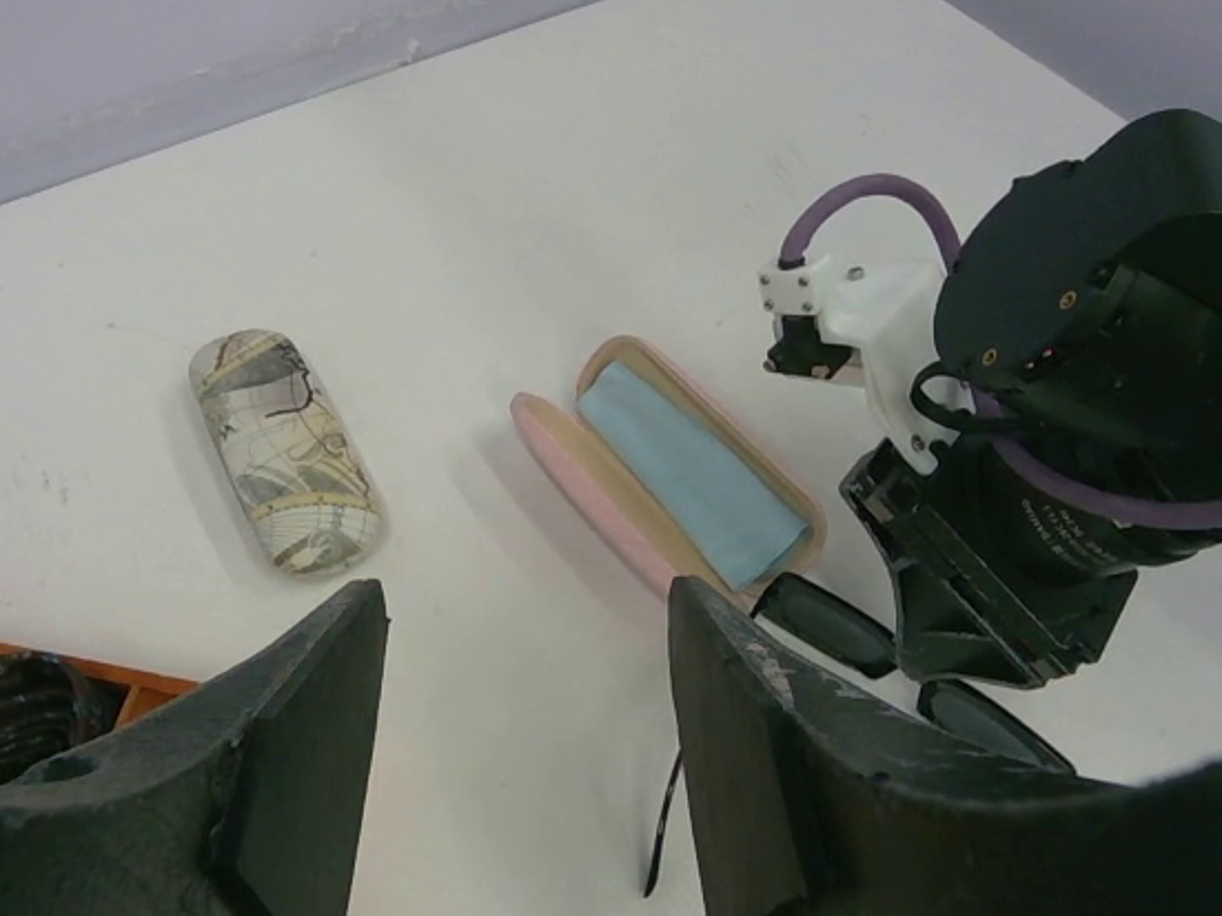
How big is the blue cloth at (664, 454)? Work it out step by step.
Real size ~ 13.5 cm
Opposite edges: (594, 386), (777, 563)
Size in pixels = sqrt((777 - 594)**2 + (563 - 386)**2) = 255 px
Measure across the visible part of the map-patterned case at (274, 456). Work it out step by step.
Real size ~ 6.1 cm
Opposite edges: (231, 478), (340, 424)
Size in pixels = sqrt((340 - 231)**2 + (478 - 424)**2) = 122 px
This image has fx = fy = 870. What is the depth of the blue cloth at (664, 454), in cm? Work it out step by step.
Distance = focal length * real size / size in pixels = 870 * 13.5 / 255 = 46.1 cm
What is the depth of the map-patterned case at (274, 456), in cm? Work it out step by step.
Distance = focal length * real size / size in pixels = 870 * 6.1 / 122 = 43.5 cm
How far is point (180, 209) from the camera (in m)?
0.581
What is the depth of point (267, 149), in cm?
61.5
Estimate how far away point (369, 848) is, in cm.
37.0
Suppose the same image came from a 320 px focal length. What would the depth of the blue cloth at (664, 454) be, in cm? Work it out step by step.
Distance = focal length * real size / size in pixels = 320 * 13.5 / 255 = 16.9 cm
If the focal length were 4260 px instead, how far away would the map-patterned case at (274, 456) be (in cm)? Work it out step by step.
Distance = focal length * real size / size in pixels = 4260 * 6.1 / 122 = 213.0 cm
